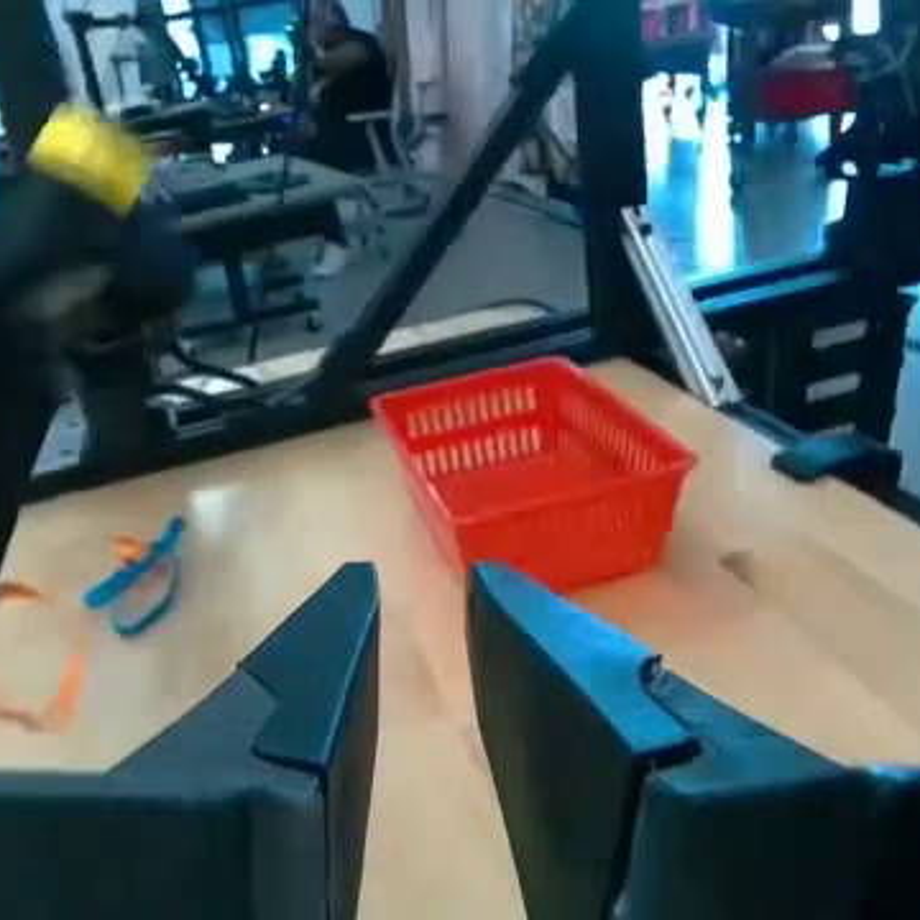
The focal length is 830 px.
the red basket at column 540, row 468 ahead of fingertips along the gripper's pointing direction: 34.4 centimetres.
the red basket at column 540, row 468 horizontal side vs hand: Right.
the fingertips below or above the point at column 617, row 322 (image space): Below.
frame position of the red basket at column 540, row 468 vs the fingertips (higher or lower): Higher.
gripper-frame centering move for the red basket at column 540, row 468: Right: 9.5 centimetres / down: 10.5 centimetres.
